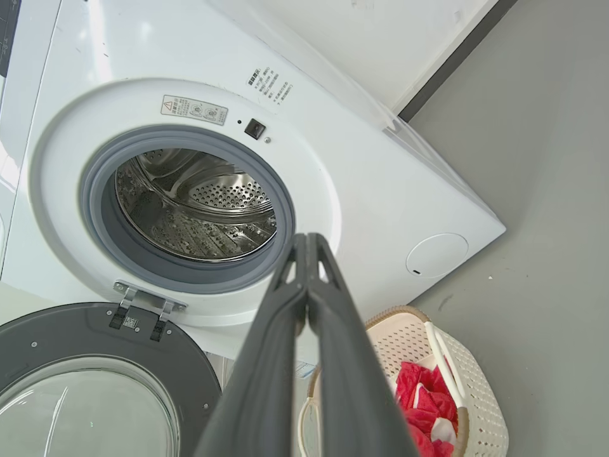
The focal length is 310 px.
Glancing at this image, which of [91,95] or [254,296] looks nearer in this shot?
[91,95]

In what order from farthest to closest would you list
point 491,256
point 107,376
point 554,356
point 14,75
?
point 491,256, point 107,376, point 554,356, point 14,75

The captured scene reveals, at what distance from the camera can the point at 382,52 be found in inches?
35.32

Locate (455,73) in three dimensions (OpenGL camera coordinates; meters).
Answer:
(0.450, 0.464, -0.929)

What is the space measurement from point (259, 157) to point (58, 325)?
434 millimetres

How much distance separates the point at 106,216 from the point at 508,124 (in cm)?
83.3

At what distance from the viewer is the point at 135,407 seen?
20.50 inches

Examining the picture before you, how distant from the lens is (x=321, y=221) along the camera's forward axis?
1.734 feet

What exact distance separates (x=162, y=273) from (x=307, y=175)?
1.146ft

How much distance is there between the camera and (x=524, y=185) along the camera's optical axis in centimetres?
59.9

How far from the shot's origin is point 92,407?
0.490 metres

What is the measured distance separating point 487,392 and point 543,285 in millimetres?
194

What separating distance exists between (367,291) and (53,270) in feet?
1.906

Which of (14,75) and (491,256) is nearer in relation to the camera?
(14,75)

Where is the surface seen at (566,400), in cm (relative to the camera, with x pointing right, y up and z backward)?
(35.3, -23.2, -41.3)

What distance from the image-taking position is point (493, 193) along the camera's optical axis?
2.129 feet

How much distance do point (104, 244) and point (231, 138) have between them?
0.309 m

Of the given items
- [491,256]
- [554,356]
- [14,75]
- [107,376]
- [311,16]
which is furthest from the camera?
[311,16]

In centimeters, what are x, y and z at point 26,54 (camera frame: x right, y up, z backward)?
(-32.5, 20.3, -34.8)

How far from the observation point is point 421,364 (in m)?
0.603

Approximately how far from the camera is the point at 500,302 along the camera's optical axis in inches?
21.40

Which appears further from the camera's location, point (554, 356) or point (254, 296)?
point (254, 296)

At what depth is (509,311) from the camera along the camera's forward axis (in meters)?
0.525
